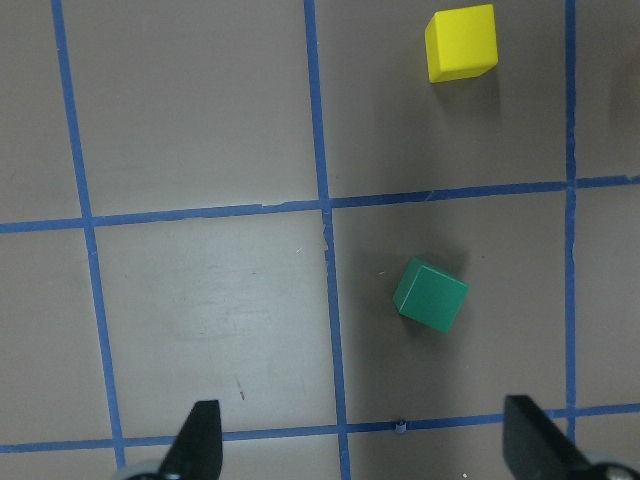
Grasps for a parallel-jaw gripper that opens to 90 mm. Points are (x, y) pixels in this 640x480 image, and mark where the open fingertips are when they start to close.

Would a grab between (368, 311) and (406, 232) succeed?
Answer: No

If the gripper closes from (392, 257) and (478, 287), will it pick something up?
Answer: Yes

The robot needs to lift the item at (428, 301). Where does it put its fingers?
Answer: [[390, 271], [462, 313]]

